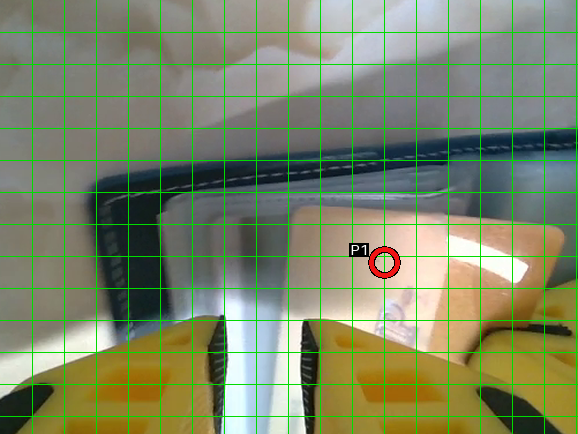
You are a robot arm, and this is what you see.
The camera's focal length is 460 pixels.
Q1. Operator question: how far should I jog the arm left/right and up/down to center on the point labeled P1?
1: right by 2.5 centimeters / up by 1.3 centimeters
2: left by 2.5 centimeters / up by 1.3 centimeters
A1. 1: right by 2.5 centimeters / up by 1.3 centimeters

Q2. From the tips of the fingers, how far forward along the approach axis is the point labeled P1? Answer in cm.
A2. 0.9 centimeters

